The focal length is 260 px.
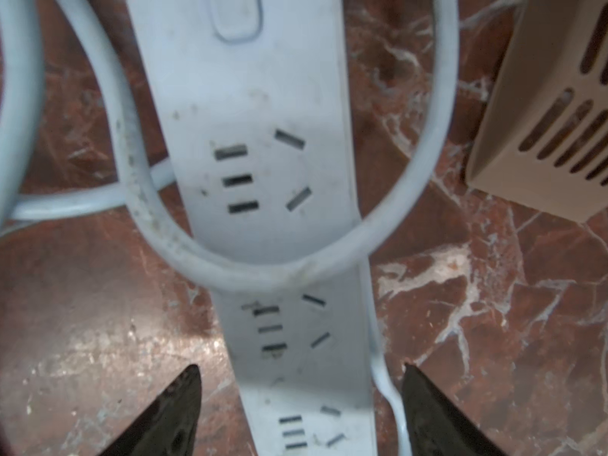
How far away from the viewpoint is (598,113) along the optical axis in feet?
0.329

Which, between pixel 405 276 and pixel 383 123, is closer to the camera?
pixel 383 123

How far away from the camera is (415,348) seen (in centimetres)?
13.7

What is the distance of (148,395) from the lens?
0.359 ft

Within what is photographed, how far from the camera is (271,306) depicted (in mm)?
75

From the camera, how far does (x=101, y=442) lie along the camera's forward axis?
0.109m

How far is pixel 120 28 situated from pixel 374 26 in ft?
0.281

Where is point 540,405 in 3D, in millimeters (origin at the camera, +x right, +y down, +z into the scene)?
(159, 111, 174)

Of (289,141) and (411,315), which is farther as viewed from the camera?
(411,315)

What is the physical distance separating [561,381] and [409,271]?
15.0 cm

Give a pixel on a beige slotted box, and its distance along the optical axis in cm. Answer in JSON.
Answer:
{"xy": [575, 111], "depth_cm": 9.8}

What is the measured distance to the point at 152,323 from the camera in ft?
0.336

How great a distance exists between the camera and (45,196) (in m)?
0.078

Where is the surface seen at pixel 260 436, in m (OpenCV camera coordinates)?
(-0.015, 0.069, 0.090)

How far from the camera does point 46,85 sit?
7.8 cm

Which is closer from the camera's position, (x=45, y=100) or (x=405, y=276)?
(x=45, y=100)

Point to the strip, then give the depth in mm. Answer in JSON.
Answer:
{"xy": [259, 99], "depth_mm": 60}

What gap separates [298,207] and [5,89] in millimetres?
84

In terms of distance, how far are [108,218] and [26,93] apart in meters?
0.038
